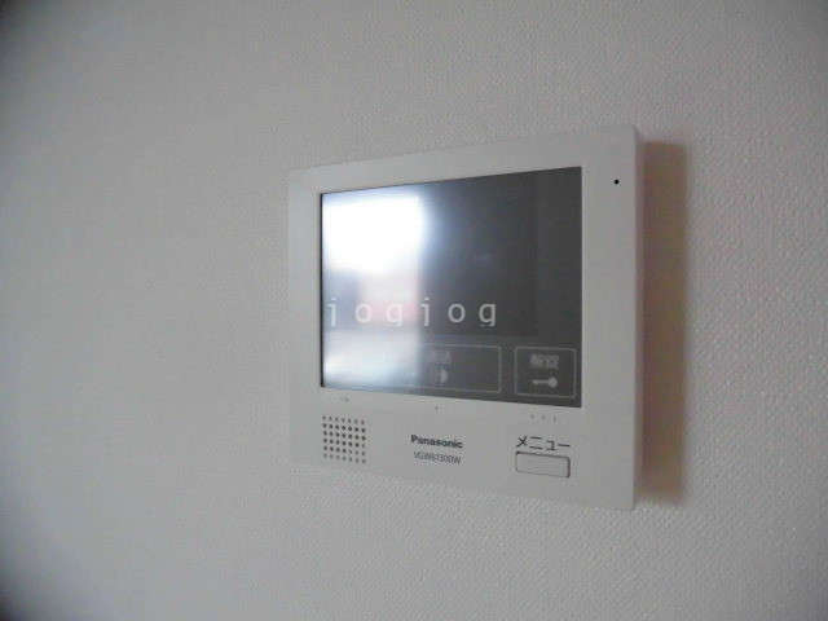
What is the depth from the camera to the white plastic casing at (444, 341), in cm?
27.6
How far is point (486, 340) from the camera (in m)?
0.264
